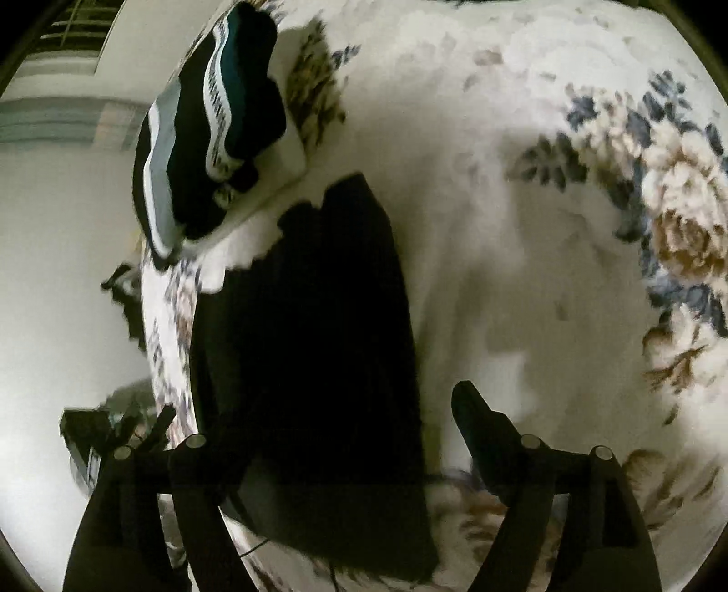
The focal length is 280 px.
Q: How far back is the surface at (459,330) relative to the surface at (532,283), as seen by the camera?
1: 2.4 centimetres
2: 1.3 centimetres
A: 1
Q: How far back is the surface at (445,301) relative to the surface at (530,275), as seen by the camera?
1: 2.8 centimetres
2: 1.0 centimetres
3: 1.7 centimetres
4: 4.5 centimetres
A: 1
Q: How far back is the surface at (445,349) relative to the surface at (541,385), as seen by the camera?
1: 3.1 centimetres
2: 5.0 centimetres
3: 1.9 centimetres
A: 1
Q: How far does the camera sit from the surface at (503,342)?
1: 2.1 centimetres
2: 7.2 centimetres
3: 3.9 centimetres
4: 13.3 centimetres
A: 4
Q: Taking depth into account, what's the distance between the surface at (459,330) and the surface at (530,275)?
1: 4.9 centimetres
2: 10.2 centimetres
3: 21.4 centimetres
4: 2.3 centimetres
A: 1
